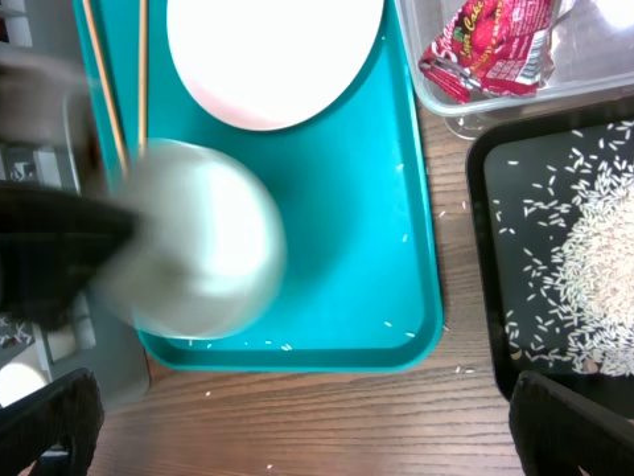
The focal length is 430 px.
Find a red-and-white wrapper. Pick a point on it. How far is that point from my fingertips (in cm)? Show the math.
Where the fingertips would meet: pixel (303, 393), depth ≈ 9.5 cm
Red-and-white wrapper: pixel (485, 57), depth ≈ 21.4 cm
Ahead = object depth − fingertip depth = 21.4 − 9.5 = 11.9 cm
Right of the fingertips ≈ 9.1 cm
Down from the fingertips ≈ -12.4 cm
Straight-line distance = √(ahead² + right² + down²) = √(11.9² + 9.1² + (-12.4)²) = 19.4 cm
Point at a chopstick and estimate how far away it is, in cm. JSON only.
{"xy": [98, 45], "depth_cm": 40.7}
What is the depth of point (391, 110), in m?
0.319
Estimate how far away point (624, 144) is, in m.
0.264
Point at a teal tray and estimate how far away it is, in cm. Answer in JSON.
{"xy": [353, 312], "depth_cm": 35.3}
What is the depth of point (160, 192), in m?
0.259
